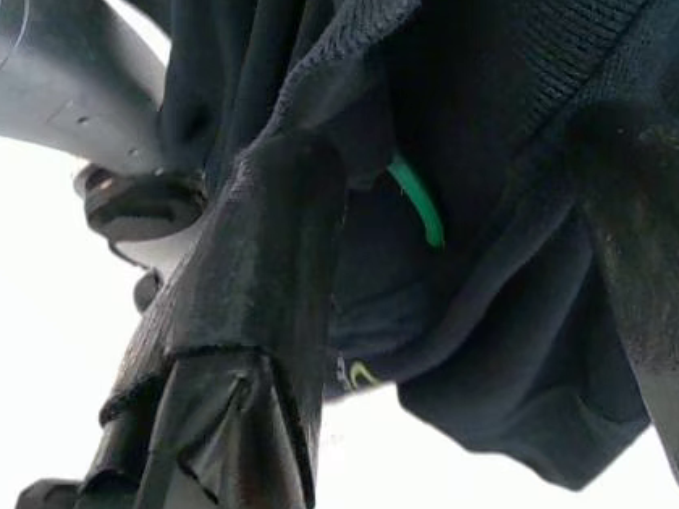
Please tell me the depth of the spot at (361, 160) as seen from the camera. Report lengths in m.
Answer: Approx. 0.109 m.
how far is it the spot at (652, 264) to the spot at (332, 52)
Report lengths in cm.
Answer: Approx. 4.8 cm.
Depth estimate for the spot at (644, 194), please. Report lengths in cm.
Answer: Approx. 7.2 cm.
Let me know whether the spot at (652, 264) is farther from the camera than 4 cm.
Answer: Yes.
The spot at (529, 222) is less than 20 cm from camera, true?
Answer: Yes.
